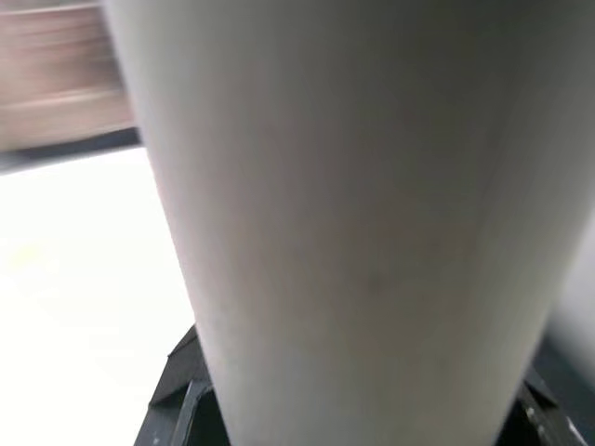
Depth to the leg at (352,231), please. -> About 43 mm
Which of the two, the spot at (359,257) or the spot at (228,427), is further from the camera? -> The spot at (228,427)
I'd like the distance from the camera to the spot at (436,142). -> About 38 mm
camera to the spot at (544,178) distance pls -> About 42 mm
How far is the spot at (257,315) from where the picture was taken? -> About 52 mm
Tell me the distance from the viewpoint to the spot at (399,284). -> About 45 mm
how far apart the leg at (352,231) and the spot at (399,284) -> About 9 mm
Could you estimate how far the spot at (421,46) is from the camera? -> About 35 mm
